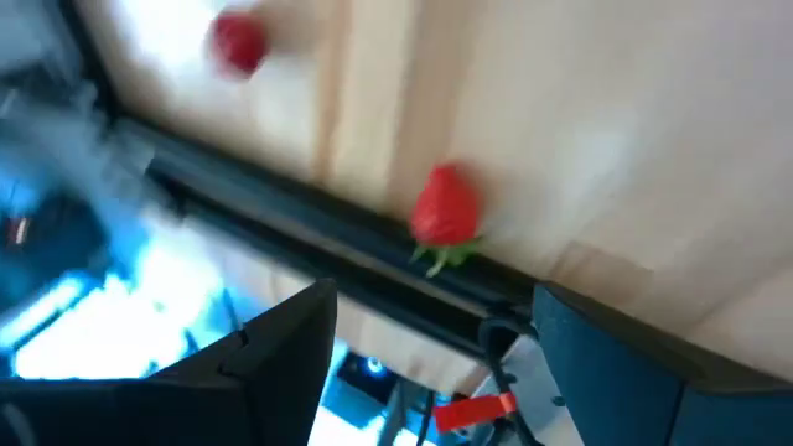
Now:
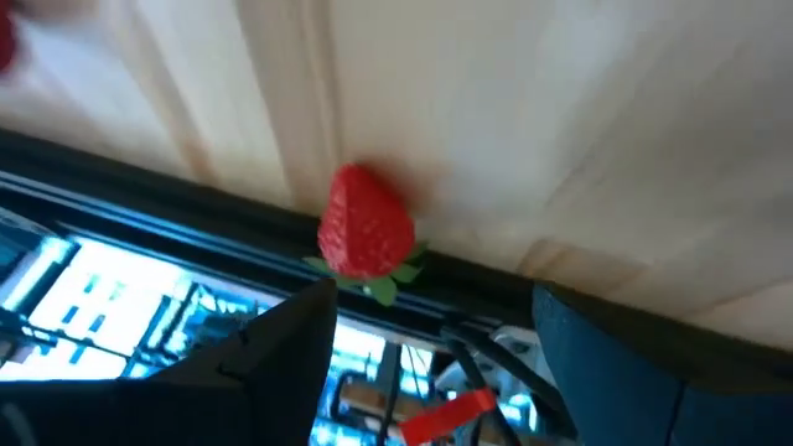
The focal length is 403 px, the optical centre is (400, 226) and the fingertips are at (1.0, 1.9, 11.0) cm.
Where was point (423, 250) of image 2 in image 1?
[476, 245]
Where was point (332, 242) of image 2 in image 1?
[423, 213]
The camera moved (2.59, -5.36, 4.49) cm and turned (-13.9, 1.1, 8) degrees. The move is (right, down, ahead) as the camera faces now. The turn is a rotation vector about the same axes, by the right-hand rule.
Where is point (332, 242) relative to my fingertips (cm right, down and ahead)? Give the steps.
Match in image 1: (423, 213)
Lens distortion: small
With the camera's turn undone = (423, 213) rotated by (13.9, -1.1, -8) degrees = (407, 110)
Disparity in y = 110 - 242 = -132 px
Pixels from centre = 110 - 226 = -116 px
Depth = (focal length * move down - pixels from centre * move ahead) / disparity = (403 * (-5.36) - (-116) * 4.49) / (-132) = (-2160.08 - (-520.84)) / (-132) = -1639.24 / (-132) = 12.4 cm
Right of the camera = (x - centre x) * depth / focal length = (332 - 400) * 12.4 / 403 = -2.1 cm
Down from the camera = (y - centre y) * depth / focal length = (242 - 226) * 12.4 / 403 = 0.5 cm
From the fingertips = (right, down, depth) - fingertips = (-2.1, 0.5, 12.4) - (1.0, 1.9, 11.0) = (-3.1, -1.4, 1.4) cm
Between the fingers? no
